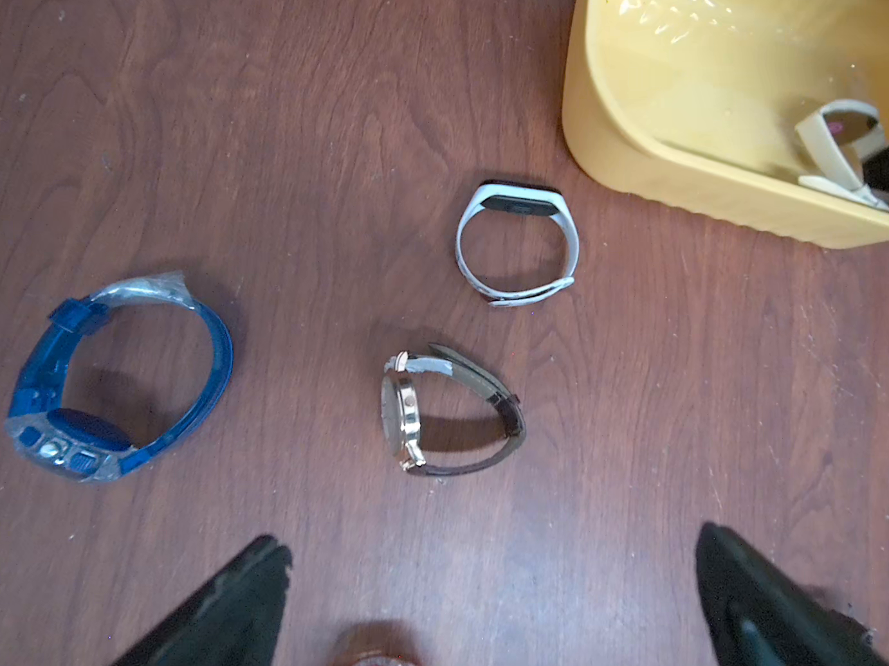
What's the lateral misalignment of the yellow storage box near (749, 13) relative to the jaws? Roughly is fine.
17 centimeters right.
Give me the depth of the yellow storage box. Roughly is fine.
29 centimeters.
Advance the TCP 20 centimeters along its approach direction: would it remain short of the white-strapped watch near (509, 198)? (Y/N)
N.
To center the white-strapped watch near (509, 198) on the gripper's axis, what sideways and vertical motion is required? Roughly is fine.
0 centimeters right, 3 centimeters up.
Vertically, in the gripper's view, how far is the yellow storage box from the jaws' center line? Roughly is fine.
11 centimeters up.
